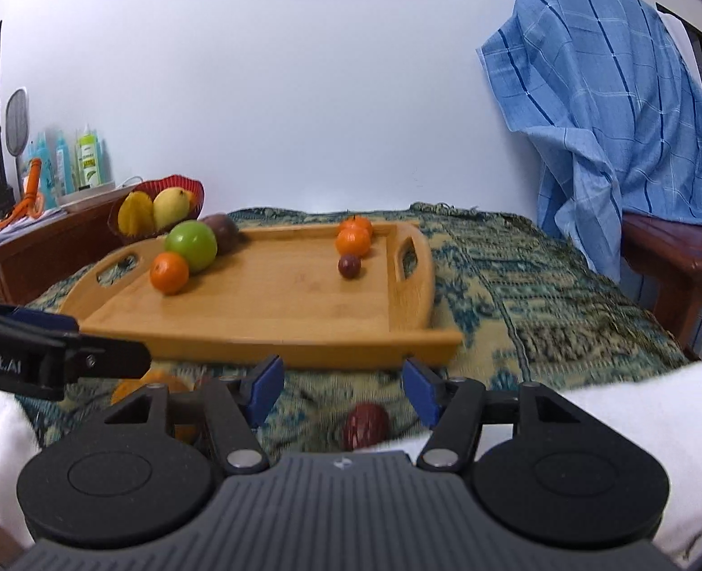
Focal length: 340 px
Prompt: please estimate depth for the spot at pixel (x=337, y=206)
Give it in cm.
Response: approx. 76.6 centimetres

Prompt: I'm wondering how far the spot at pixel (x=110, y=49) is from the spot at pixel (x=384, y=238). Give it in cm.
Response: approx. 103.4 centimetres

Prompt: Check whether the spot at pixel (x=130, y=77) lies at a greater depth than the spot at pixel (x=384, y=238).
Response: yes

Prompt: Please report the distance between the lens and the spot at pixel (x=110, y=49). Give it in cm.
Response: approx. 62.3 centimetres

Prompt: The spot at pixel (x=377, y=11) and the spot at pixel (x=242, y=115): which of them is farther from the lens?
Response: the spot at pixel (x=242, y=115)

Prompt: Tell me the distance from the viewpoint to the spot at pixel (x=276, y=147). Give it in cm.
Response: approx. 72.6 centimetres

